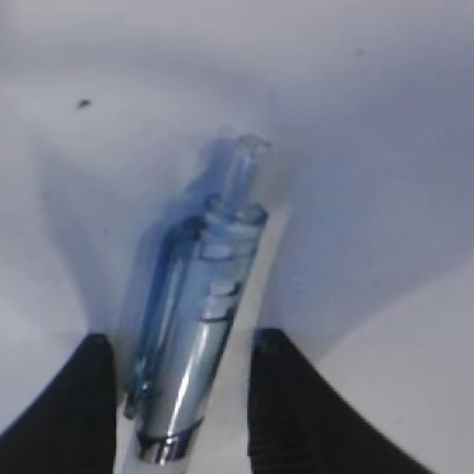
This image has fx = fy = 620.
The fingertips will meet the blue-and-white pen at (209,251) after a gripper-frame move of 0.00 m right, 0.03 m up and 0.01 m back.
